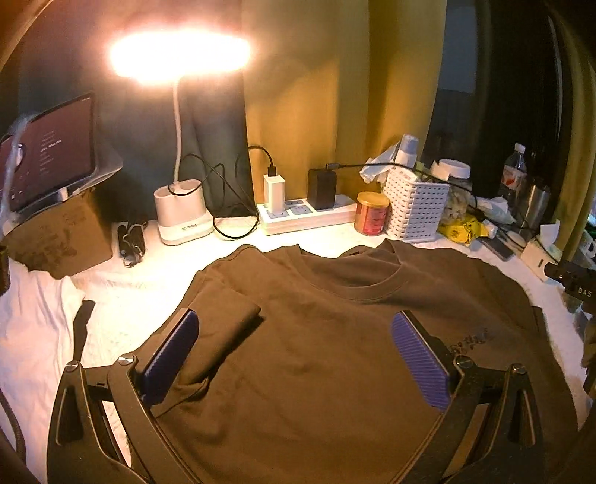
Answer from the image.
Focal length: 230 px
Input: Taking 59 cm as the threshold, is the power strip at pixel (308, 218) beyond it from the camera? Return a boolean.
Output: False
Input: Taking 9.8 cm as the threshold, is the spot at pixel (398, 360) beyond it from the camera? Return a boolean.
Output: True
Input: Taking 50 cm as the threshold, is the white basket at pixel (415, 210) beyond it from the camera? Return a boolean.
Output: False
Input: Taking 7 cm as the threshold, is the spot at pixel (301, 403) beyond it from the camera? Return a boolean.
Output: True
Input: Taking 8.2 cm as the threshold, is the spot at pixel (282, 405) beyond it from the camera? Return a boolean.
Output: True
Input: Taking 7.9 cm as the threshold, is the spot at pixel (245, 376) beyond it from the camera? Return a boolean.
Output: True
Input: Compute the depth of the spot at pixel (462, 290) in camera coordinates. Tell me briefly.
Output: Approximately 25.2 cm.
Input: What is the depth value of the spot at pixel (188, 89)? Tell me briefly.
Output: Roughly 25.9 cm.
